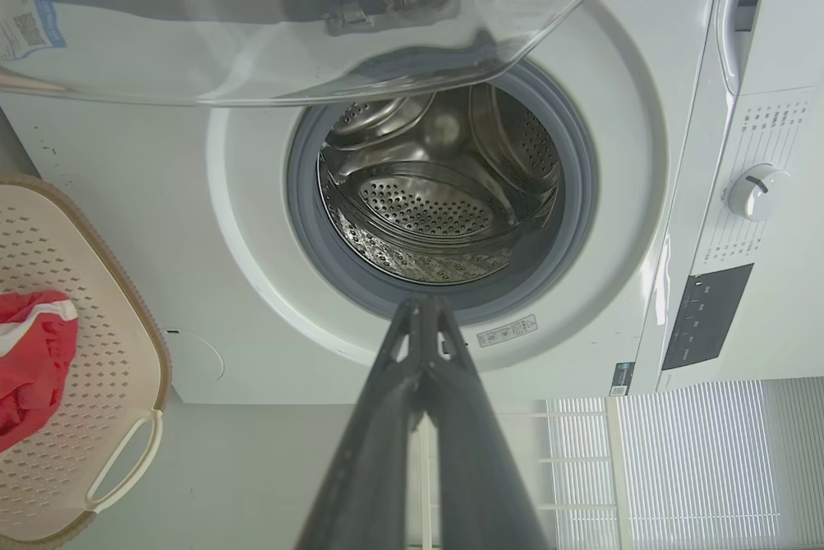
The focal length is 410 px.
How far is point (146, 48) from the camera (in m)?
0.37
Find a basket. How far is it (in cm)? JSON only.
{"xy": [7, 239], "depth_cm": 38.3}
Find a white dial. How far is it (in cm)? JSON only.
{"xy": [759, 190], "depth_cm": 41.2}
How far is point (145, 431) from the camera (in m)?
0.45
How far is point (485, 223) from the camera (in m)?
0.85
